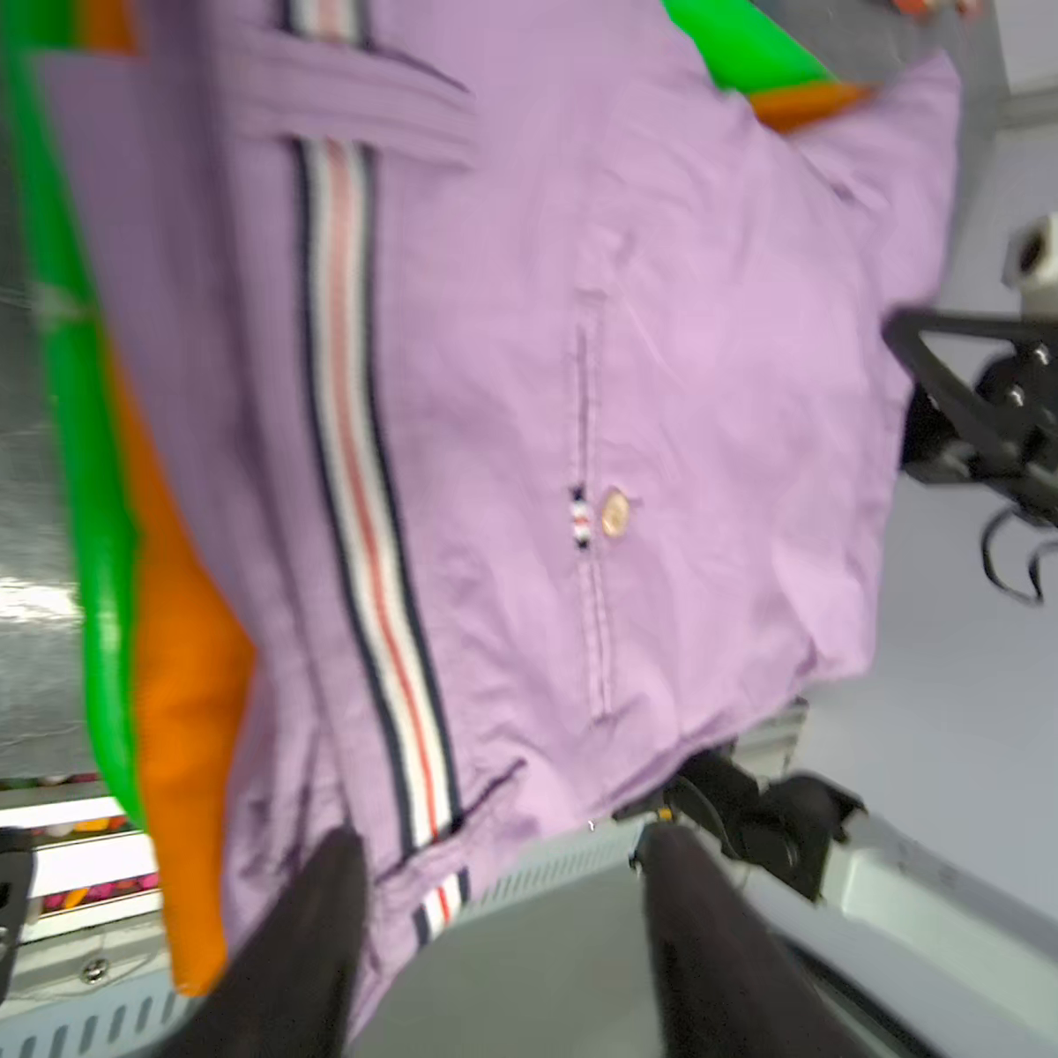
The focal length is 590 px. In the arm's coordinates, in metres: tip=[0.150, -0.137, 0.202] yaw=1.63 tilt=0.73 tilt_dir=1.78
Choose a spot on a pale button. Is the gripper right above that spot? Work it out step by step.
Pale button: pixel (615, 509)
Where the gripper would land: (348, 710)
Error right in the image ~ 0.120 m
Error up in the image ~ 0.008 m
Image right, in the arm's axes = (cos(yaw), sin(yaw)) = (cos(1.63), sin(1.63)) = (-0.059, 0.998)
Image up, in the arm's axes = (-sin(yaw), cos(yaw)) = (-0.998, -0.059)
Move = error right * image right + error up * image up = 0.120 * (-0.059, 0.998) + 0.008 * (-0.998, -0.059) = (-0.015, 0.119) m
Goal = tip + move = (0.150, -0.137) + (-0.015, 0.119) = (0.135, -0.018) m
Length of the move = sqrt((-0.015)**2 + 0.119**2) = 0.120 m
Lined up (within 0.02 m)? 0.120 >= 0.02, so no
